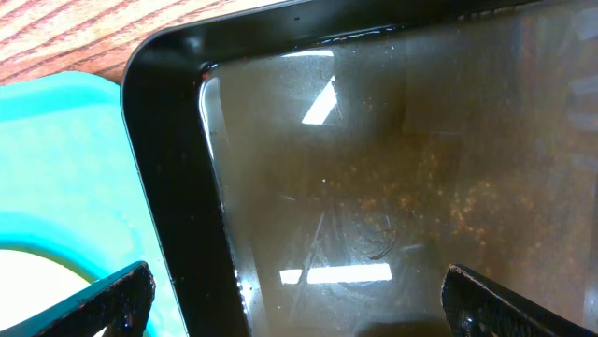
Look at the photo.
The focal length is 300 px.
Operator: Please report the distance between the lens and the black tray at pixel x=168, y=140. Use a full sentence. Not visible? Then just say "n/a".
Robot: The black tray at pixel x=168, y=140 is at a depth of 0.125 m.
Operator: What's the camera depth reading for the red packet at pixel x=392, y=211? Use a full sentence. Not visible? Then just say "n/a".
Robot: n/a
Operator: which is nearer, the point at x=323, y=138 or the point at x=236, y=242
Use a full sentence.
Robot: Of the point at x=323, y=138 and the point at x=236, y=242, the one in front from the camera's view is the point at x=323, y=138.
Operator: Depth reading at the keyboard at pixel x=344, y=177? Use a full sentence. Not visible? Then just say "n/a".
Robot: n/a
